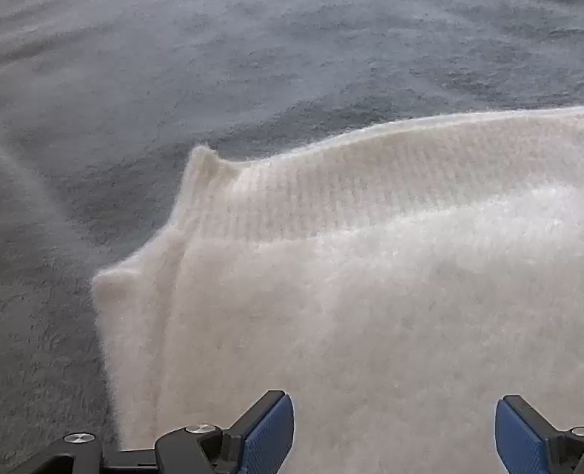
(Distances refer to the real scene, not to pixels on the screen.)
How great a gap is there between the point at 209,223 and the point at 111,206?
0.090 m

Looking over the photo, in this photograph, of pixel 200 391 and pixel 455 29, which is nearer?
pixel 200 391

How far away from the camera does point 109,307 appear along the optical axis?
236 millimetres

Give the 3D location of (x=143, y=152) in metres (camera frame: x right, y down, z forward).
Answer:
(-0.094, -0.053, 0.338)

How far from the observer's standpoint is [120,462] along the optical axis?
3.74 inches

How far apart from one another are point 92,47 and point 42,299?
267 millimetres

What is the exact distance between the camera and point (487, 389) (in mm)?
184

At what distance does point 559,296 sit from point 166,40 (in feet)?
1.195

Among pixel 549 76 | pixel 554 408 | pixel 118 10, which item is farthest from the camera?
pixel 118 10

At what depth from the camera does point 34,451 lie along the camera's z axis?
21.8 centimetres

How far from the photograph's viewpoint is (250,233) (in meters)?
0.249

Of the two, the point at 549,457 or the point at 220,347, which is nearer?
the point at 549,457

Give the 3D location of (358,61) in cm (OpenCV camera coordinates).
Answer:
(4.3, -12.3, 37.2)

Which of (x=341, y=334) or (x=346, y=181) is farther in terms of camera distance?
(x=346, y=181)

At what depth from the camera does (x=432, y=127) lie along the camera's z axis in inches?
11.26

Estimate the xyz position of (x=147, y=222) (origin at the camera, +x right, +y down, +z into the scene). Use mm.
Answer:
(-80, -8, 298)

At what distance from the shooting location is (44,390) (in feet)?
0.780

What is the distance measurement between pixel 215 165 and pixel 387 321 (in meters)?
0.128

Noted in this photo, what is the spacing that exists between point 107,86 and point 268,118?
14.8 centimetres

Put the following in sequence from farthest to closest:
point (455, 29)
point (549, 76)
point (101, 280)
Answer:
point (455, 29)
point (549, 76)
point (101, 280)

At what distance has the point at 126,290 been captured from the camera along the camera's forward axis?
0.232 metres

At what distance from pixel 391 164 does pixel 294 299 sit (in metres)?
0.094

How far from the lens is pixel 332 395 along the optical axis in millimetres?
193
